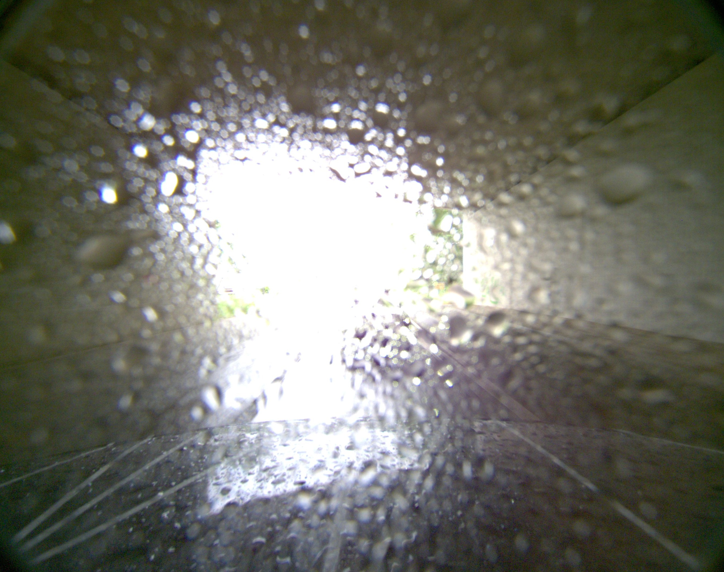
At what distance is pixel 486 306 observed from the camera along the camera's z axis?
16371 mm

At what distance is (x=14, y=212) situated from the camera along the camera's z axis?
469 centimetres

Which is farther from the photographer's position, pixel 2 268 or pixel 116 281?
pixel 116 281

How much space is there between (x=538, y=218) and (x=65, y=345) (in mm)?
15795

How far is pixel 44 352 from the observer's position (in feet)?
16.7

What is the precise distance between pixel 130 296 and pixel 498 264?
53.4ft

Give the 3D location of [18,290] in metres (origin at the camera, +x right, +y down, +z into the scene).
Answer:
(-6.41, 0.03, 4.73)

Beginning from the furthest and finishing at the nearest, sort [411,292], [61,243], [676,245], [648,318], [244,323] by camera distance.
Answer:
[411,292] > [244,323] > [648,318] > [676,245] > [61,243]

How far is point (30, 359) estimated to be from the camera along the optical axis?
4870 mm

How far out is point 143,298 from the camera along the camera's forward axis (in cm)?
733

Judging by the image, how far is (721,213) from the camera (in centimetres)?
536

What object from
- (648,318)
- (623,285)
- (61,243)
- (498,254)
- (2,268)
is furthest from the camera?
(498,254)

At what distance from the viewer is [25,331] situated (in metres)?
4.81

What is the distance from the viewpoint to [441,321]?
37.4ft

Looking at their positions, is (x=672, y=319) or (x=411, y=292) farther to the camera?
(x=411, y=292)

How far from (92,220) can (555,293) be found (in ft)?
49.0

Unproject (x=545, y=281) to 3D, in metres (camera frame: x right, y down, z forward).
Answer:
(7.72, -0.31, 10.81)

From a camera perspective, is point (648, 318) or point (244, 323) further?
point (244, 323)

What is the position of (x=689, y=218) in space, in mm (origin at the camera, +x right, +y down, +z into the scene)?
(7599, -1646, 5932)

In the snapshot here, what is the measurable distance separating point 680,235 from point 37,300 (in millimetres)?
14132

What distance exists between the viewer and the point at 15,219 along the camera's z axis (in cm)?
470

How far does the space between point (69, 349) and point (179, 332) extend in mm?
3171

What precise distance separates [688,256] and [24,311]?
14.1 meters
